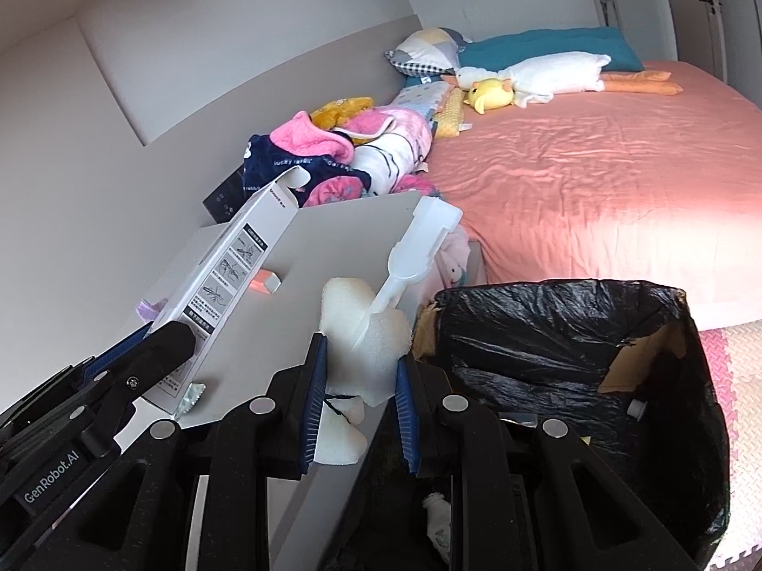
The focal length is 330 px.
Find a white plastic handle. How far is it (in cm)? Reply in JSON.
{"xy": [416, 247], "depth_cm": 11.1}
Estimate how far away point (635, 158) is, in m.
0.67
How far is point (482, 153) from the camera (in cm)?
97.3
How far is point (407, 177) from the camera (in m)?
0.83
